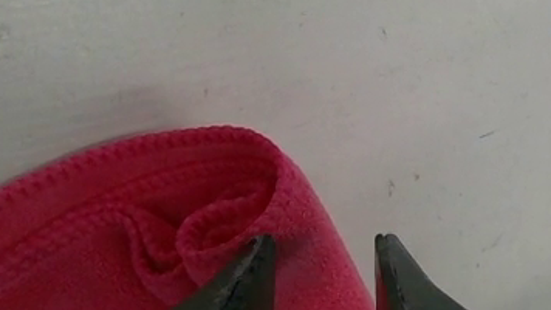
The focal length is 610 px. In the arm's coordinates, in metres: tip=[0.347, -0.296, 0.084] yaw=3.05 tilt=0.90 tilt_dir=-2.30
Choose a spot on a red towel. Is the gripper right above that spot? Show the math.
Red towel: pixel (28, 279)
Where the gripper would land: (271, 215)
Gap right in the image ≈ -0.058 m
Gap up in the image ≈ -0.016 m
Image right, in the arm's axes = (cos(yaw), sin(yaw)) = (cos(3.05), sin(3.05)) = (-0.996, 0.091)
Image up, in the arm's axes = (-sin(yaw), cos(yaw)) = (-0.091, -0.996)
Move = gap right × image right + gap up × image up = -0.058 × (-0.996, 0.091) + (-0.016) × (-0.091, -0.996) = (0.059, 0.011) m
New position = tip + move = (0.347, -0.296) + (0.059, 0.011) = (0.406, -0.285) m
Distance to move = √(0.059² + 0.011²) = 0.060 m
Lined up (within 0.02 m)? 0.060 ≥ 0.02, so no
